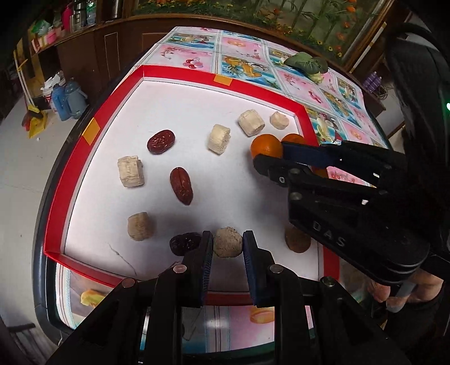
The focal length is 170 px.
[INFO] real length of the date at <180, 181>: 3 cm
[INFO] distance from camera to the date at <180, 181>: 14 cm
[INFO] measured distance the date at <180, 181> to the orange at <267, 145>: 8 cm
